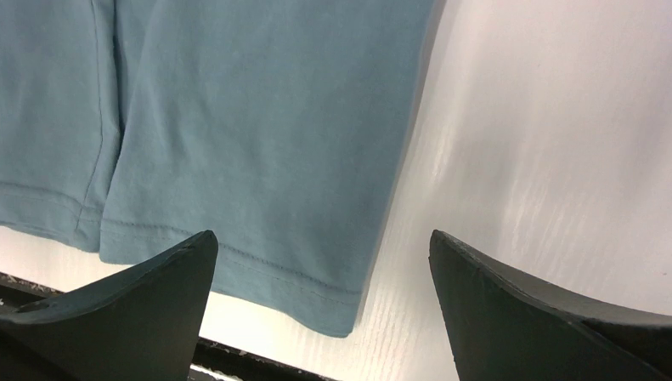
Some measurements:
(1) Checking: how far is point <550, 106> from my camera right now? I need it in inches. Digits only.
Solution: 6
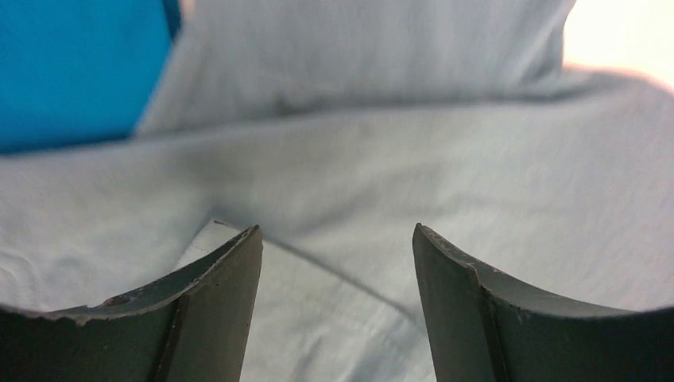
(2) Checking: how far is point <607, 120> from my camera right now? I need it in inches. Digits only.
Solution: 10
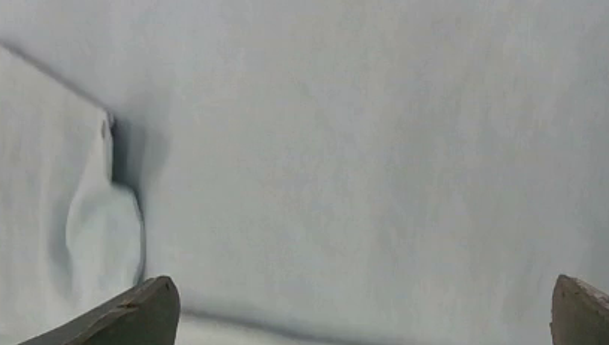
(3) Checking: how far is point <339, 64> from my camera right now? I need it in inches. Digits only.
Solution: 13
